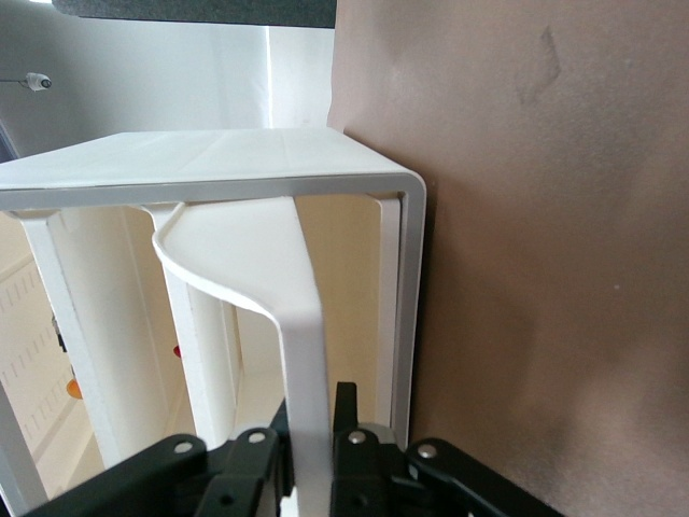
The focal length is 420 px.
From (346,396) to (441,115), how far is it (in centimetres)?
17.3

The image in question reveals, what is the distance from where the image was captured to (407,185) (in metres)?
0.249

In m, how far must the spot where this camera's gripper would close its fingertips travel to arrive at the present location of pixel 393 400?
0.159

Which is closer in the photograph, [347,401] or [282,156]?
[347,401]

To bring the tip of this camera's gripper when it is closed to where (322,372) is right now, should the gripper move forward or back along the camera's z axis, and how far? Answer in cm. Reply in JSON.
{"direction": "back", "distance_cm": 4.0}

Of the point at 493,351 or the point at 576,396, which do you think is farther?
the point at 493,351

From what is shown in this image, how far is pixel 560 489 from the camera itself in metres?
0.151

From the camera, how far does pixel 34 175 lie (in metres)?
0.257

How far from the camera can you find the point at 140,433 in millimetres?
336

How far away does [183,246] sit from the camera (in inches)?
6.75

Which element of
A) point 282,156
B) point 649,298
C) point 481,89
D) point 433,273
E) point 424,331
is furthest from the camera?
point 282,156

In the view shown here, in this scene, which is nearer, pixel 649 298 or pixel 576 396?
pixel 649 298

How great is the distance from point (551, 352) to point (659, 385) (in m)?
0.045

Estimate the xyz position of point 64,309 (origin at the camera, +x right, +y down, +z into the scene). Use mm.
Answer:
(-170, 28, 247)

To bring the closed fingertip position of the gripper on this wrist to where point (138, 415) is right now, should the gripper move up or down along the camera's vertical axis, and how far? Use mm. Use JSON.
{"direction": "down", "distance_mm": 61}

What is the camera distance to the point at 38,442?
0.306m

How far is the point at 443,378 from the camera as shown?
0.259 metres

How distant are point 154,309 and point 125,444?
12.0cm

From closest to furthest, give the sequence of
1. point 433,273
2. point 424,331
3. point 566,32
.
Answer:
point 566,32, point 433,273, point 424,331

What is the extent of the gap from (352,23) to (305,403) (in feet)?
1.552

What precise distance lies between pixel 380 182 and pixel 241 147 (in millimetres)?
177

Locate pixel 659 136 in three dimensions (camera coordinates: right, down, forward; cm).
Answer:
(8.0, -3.3, 10.6)

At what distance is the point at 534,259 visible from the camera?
16.2 centimetres

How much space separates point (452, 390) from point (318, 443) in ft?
0.466

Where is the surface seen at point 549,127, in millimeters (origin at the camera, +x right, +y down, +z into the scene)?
(72, -49, 149)

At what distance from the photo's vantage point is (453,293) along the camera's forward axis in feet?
0.783

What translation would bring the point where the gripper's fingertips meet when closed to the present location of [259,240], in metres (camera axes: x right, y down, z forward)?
(-0.027, -0.072, 0.011)
